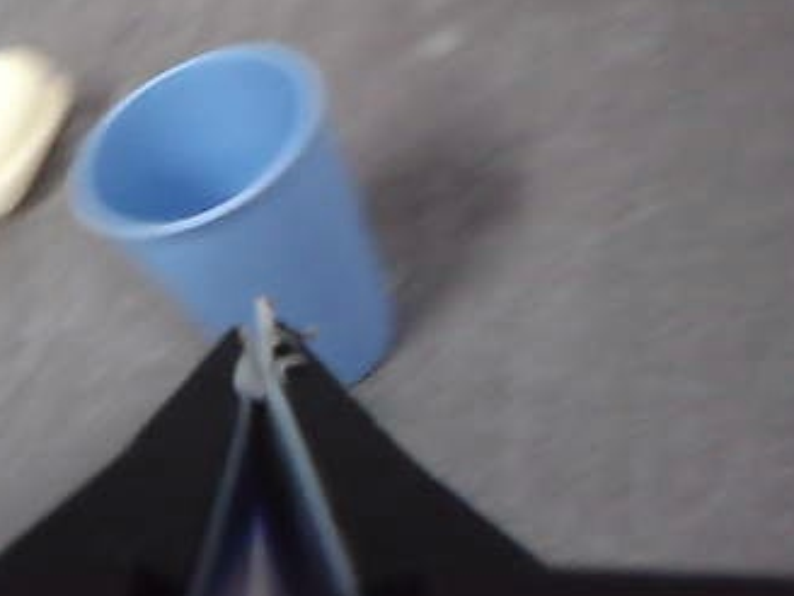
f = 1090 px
Does the cup at (211,173) lie left or right of the jaws?
left
For this image, determine the depth of the cup at (211,173). Report lengths in millimeters.
390
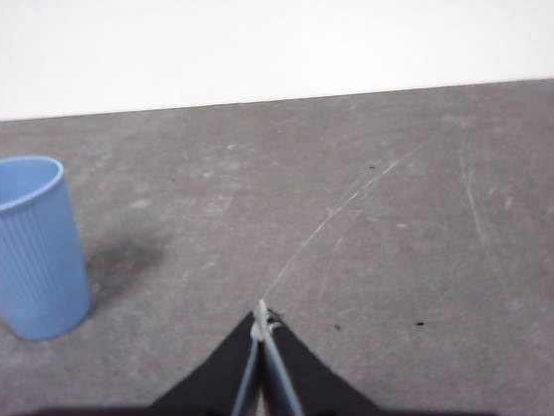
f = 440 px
Does the ribbed blue cup at (4,210) lie left or right of the jaws?
left
For this image, determine the depth of the ribbed blue cup at (4,210). Report lengths in millimeters.
248
